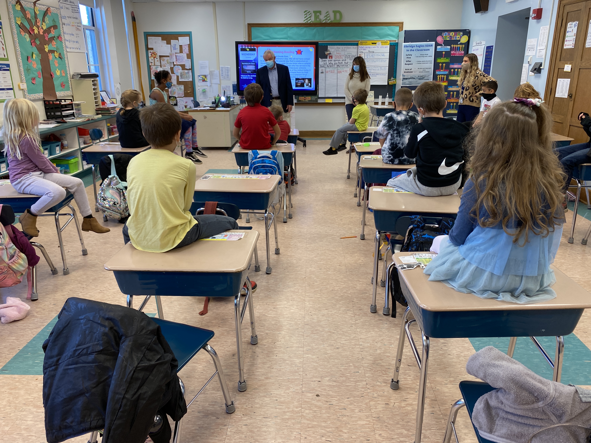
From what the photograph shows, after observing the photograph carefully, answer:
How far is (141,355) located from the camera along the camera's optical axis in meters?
1.07

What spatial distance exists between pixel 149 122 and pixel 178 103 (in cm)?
735

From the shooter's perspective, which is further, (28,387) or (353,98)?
(353,98)

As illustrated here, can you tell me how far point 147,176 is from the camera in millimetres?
1856

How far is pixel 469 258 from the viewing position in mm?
1497

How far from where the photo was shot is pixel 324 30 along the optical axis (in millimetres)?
8383

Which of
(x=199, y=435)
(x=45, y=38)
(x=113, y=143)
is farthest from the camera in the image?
(x=45, y=38)

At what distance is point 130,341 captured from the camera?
1056 mm

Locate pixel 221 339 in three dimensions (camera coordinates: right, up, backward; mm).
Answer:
(-397, -637, -2332)

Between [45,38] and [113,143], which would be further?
[45,38]

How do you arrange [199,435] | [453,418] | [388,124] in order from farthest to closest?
[388,124] > [199,435] > [453,418]

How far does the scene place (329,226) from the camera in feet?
13.5

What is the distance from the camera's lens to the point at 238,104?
872 cm

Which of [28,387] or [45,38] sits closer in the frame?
[28,387]

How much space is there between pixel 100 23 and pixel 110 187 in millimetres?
4919

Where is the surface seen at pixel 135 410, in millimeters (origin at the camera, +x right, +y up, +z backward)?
(-390, -460, -1055)

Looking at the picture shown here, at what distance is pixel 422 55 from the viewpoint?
8047 millimetres

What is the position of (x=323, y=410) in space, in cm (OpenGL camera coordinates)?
(12, -80, -182)

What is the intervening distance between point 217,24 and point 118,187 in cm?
566

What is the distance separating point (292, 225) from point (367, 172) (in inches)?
41.6

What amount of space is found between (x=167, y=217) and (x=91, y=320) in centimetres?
85

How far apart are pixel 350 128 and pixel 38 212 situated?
3.84 meters

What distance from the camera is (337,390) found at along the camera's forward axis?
1940mm
